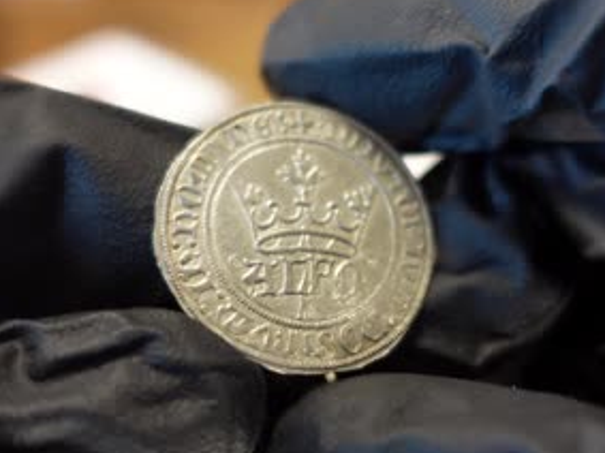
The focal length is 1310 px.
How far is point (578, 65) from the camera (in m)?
0.11
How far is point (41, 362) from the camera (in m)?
0.11
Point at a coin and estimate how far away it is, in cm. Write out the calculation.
Location: (296, 238)
Edges: (180, 154), (411, 321)
Apparent size = sqrt((411 - 180)^2 + (321 - 154)^2) = 285 px
Actual size ≈ 2.6 cm
Depth = focal length * actual size / apparent size = 1310 * 2.6 / 285 = 12.0 cm
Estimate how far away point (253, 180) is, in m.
0.12
